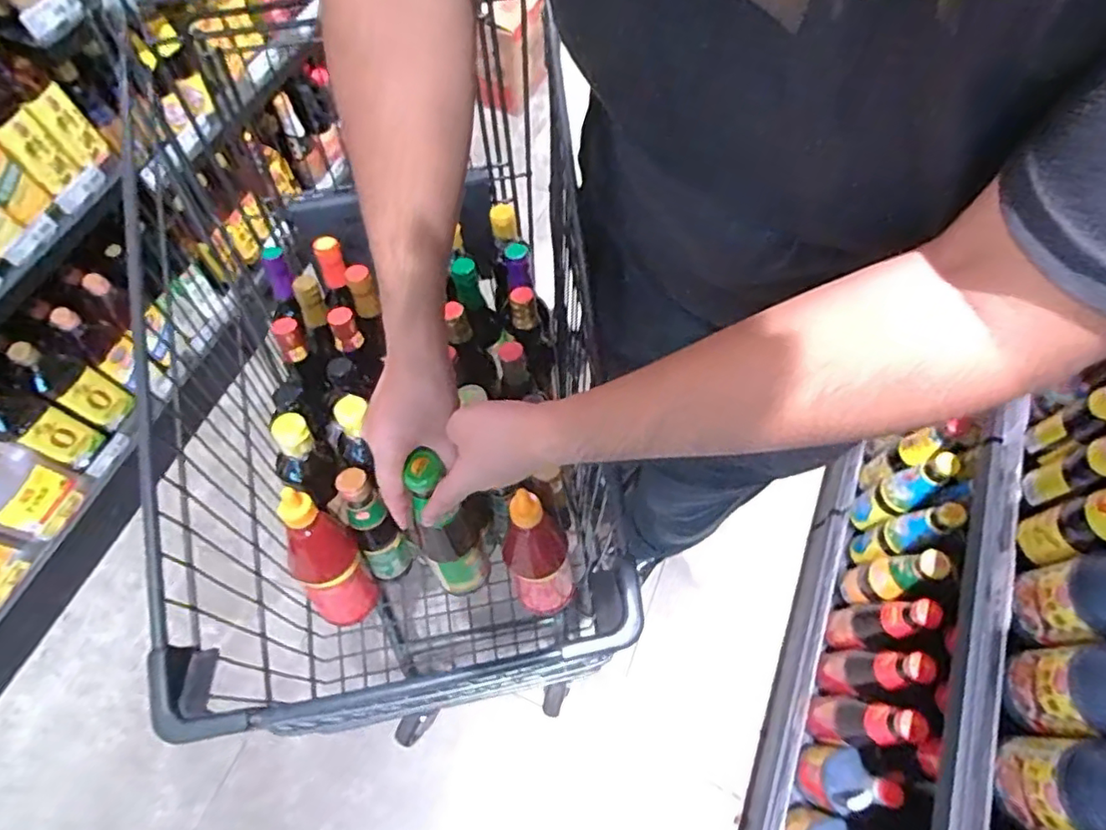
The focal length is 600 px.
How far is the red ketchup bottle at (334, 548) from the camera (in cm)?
66.1
